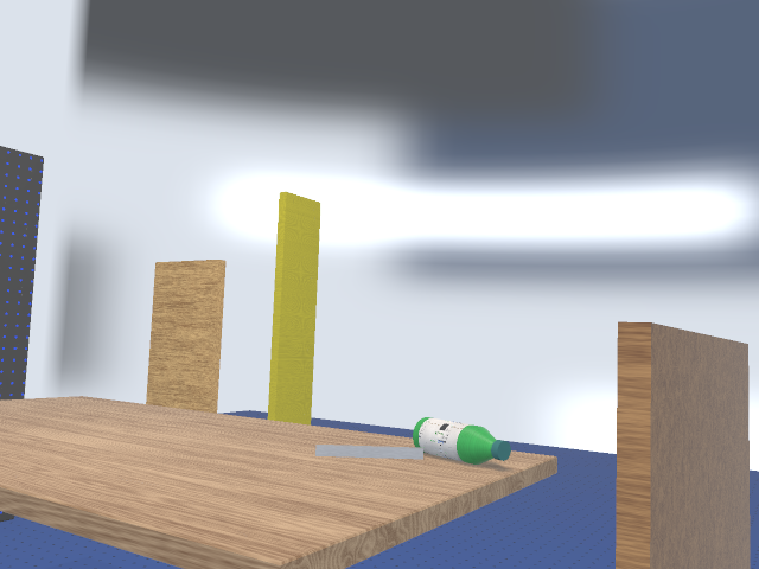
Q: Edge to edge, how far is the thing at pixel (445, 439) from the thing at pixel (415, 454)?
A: around 0.5 inches
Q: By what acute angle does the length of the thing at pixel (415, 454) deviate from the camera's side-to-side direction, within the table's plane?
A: around 3 degrees
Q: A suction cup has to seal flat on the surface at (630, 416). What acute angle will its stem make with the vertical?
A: around 90 degrees
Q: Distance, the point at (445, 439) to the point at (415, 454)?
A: around 2.2 inches
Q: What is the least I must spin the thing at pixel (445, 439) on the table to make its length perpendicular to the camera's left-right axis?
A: around 37 degrees
